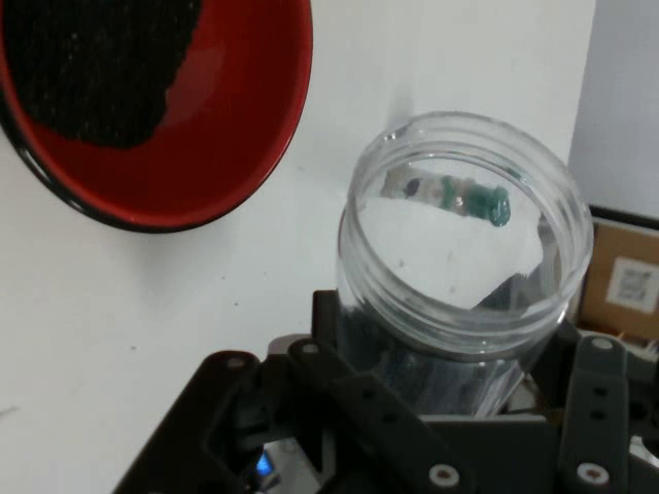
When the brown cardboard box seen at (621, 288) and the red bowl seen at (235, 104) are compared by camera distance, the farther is the brown cardboard box.
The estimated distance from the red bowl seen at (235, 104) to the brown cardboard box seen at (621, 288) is 1154 mm.
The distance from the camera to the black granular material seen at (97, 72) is 272 mm.
